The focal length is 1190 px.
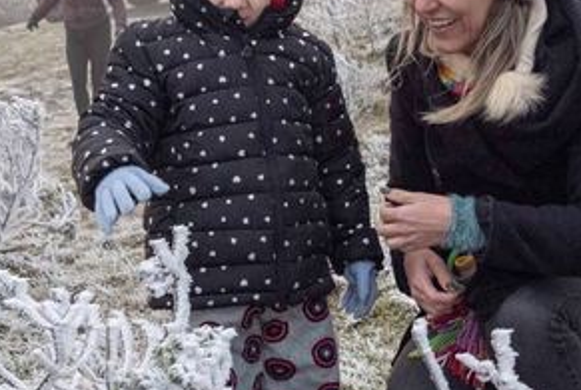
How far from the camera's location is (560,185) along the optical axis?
2.44 metres

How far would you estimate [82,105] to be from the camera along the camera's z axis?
31.4 ft

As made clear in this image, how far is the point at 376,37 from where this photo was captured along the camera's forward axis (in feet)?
33.7

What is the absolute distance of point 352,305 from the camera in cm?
261

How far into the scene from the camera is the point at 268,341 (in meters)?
2.53

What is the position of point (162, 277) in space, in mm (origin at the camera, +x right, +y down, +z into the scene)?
(-233, 150, 2231)

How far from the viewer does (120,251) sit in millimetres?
5875

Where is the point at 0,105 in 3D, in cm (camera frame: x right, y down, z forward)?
(-129, -40, 544)

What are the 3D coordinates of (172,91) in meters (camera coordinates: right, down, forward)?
(-0.24, -0.21, 2.46)

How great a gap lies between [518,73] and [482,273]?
431 mm

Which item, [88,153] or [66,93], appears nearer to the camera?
[88,153]

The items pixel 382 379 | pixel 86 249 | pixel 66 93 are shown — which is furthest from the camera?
pixel 66 93

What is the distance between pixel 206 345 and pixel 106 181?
0.35 metres

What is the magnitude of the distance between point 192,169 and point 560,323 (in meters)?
0.80

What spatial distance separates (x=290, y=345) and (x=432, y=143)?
52 centimetres

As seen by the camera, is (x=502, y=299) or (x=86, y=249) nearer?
(x=502, y=299)

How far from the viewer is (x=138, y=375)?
196 centimetres

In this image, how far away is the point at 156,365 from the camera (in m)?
2.10

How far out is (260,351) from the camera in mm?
2538

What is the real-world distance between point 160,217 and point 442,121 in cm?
62

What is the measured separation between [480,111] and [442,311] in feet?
1.50

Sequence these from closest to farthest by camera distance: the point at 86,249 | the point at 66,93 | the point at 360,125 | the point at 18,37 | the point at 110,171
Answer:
the point at 110,171
the point at 86,249
the point at 360,125
the point at 66,93
the point at 18,37

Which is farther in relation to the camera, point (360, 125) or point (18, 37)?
point (18, 37)
